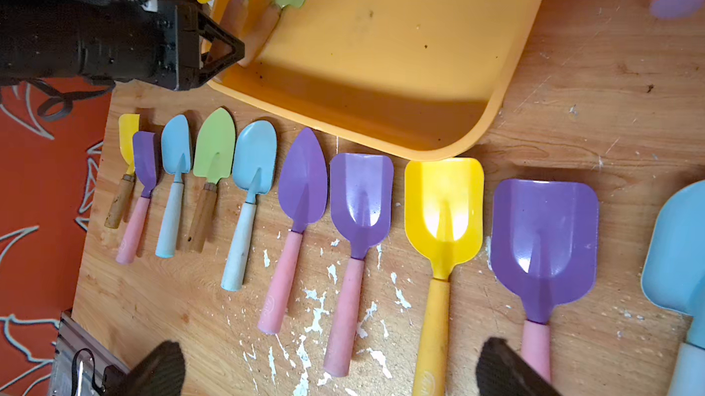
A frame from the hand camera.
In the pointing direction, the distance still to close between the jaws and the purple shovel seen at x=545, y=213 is 0.15 m.
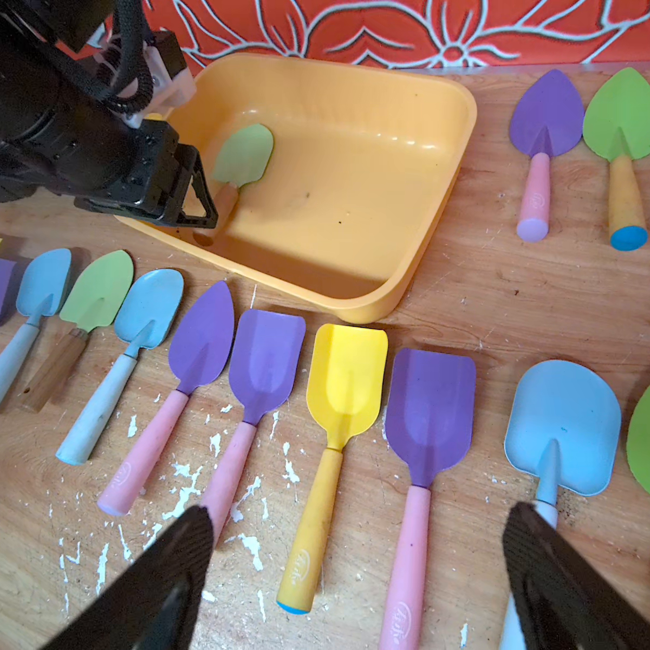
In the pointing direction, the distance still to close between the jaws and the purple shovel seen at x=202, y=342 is 0.27 m.
